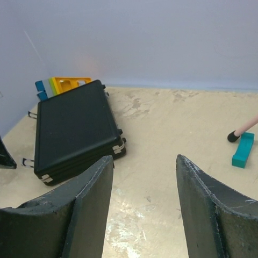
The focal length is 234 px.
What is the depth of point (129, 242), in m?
0.413
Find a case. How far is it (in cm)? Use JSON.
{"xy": [71, 129], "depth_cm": 58.4}
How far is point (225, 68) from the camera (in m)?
0.626
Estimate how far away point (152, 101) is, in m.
0.684
